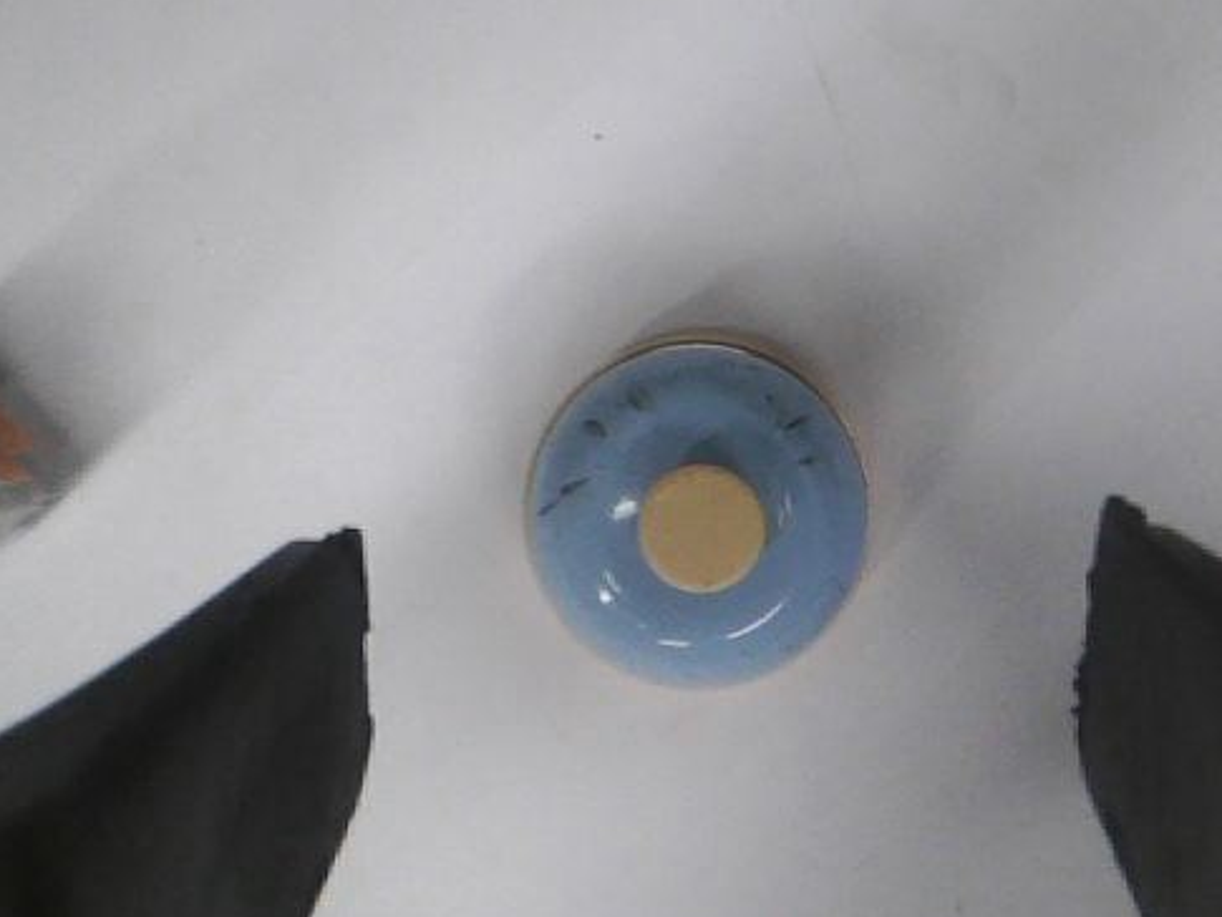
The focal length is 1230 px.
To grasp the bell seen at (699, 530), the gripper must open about 5.5 cm.
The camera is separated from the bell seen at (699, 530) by 19.1 cm.
